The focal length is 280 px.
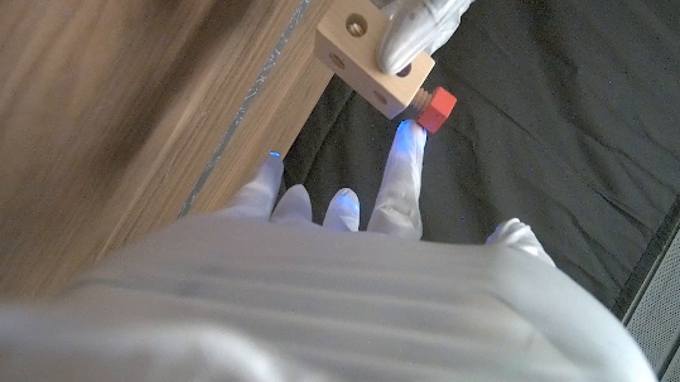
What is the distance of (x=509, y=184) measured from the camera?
583mm

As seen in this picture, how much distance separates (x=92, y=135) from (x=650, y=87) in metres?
0.942

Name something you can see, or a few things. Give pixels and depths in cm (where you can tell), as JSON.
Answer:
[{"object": "red-headed screw", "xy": [434, 107]}, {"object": "wooden block", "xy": [369, 61], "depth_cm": 12.4}]

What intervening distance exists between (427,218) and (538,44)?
0.429 metres

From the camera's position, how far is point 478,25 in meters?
0.586

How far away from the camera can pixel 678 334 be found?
1.012 meters

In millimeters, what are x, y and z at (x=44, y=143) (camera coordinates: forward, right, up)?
(172, -166, 25)

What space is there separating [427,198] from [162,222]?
47.1cm

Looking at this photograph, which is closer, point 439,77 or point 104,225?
point 104,225

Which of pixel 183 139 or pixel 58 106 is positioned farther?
pixel 183 139

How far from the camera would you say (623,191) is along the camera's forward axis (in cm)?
57.4

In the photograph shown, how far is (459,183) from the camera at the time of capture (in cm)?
59.1

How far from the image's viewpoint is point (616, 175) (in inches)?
22.60

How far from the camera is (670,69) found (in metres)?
0.564

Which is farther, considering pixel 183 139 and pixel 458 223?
pixel 458 223

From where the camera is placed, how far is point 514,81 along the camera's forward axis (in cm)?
58.3

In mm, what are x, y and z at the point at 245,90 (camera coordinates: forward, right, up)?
(327, -106, 106)

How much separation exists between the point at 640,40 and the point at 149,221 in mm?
954
